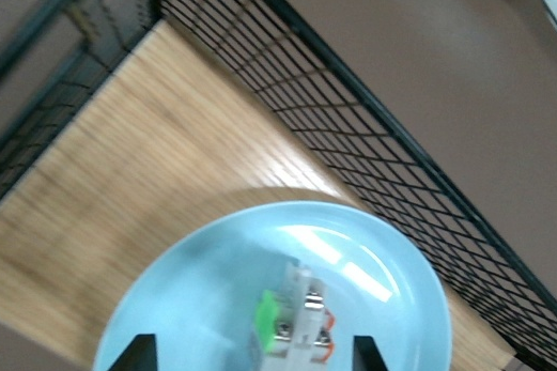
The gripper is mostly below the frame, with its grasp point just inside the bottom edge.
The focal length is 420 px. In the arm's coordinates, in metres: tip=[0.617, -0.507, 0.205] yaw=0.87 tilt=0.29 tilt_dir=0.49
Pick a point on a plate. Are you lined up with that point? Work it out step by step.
Plate: pixel (197, 295)
Where the gripper would land: (248, 350)
Offset right in the picture ~ -0.018 m
Offset up in the picture ~ 0.015 m
Picture right, in the arm's axes = (cos(yaw), sin(yaw)) = (cos(0.87), sin(0.87)) = (0.645, 0.764)
Picture up, in the arm's axes = (-sin(yaw), cos(yaw)) = (-0.764, 0.645)
Move = offset right * picture right + offset up * picture up = -0.018 * (0.645, 0.764) + 0.015 * (-0.764, 0.645) = (-0.023, -0.004) m
New position = tip + move = (0.617, -0.507) + (-0.023, -0.004) = (0.594, -0.511) m
Length of the move = sqrt((-0.023)**2 + (-0.004)**2) = 0.023 m
Lined up (within 0.02 m)? 0.023 >= 0.02, so no
